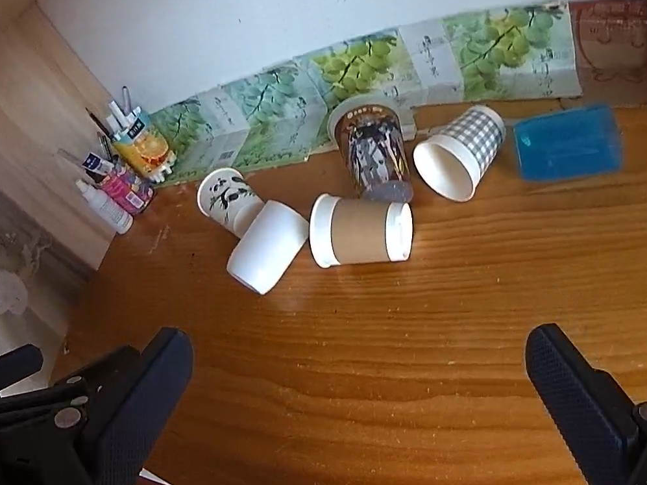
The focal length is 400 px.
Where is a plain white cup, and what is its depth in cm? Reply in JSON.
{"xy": [277, 233], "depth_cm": 41.1}
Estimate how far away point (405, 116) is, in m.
0.528
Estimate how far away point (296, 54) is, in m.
0.542
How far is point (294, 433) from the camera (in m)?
0.321
